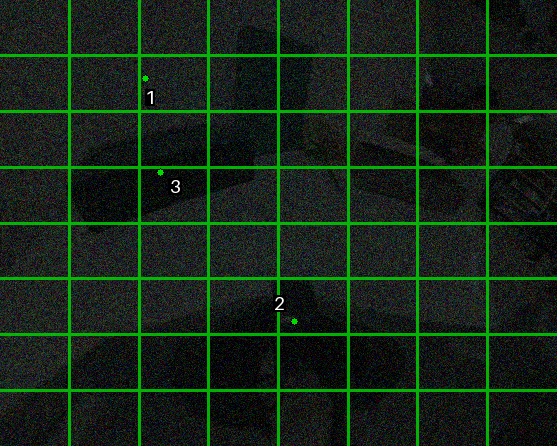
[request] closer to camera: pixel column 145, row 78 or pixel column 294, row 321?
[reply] Going with pixel column 294, row 321.
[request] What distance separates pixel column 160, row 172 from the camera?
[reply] It's roughly 17.1 centimetres from the lens.
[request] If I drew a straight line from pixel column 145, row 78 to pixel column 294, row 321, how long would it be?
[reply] It's about 37.1 centimetres.
